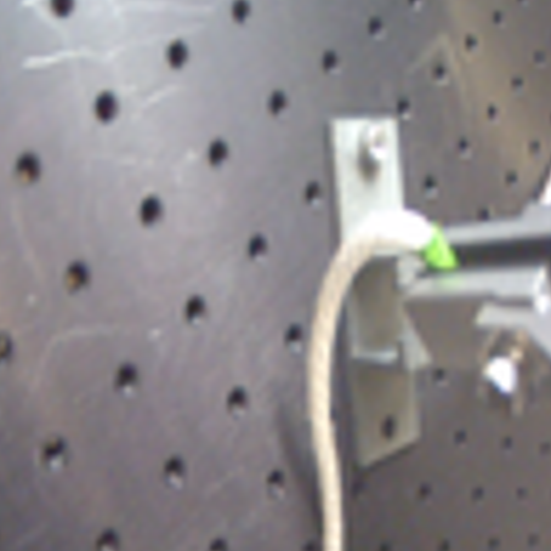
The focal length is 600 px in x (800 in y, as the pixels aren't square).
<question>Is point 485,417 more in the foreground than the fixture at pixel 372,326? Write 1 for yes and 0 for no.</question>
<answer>0</answer>
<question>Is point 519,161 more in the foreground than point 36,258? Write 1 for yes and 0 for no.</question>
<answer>0</answer>
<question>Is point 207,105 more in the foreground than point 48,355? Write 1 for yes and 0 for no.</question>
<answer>0</answer>
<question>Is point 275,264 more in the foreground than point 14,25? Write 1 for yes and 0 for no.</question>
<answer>0</answer>
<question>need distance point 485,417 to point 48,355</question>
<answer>Approx. 180mm</answer>
